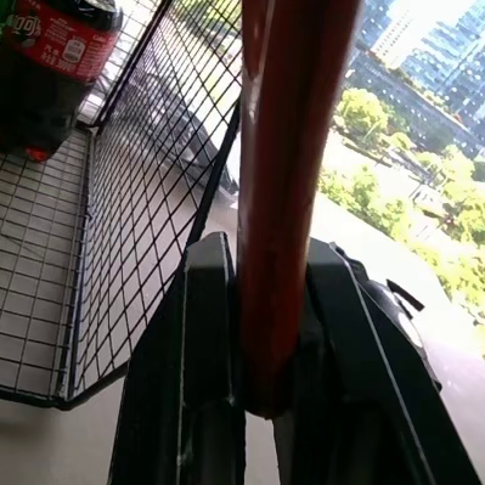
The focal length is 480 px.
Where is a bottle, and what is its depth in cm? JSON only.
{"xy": [61, 32], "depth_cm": 26.1}
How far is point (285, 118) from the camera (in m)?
0.05
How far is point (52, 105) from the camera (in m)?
0.29
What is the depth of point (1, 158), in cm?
30.5
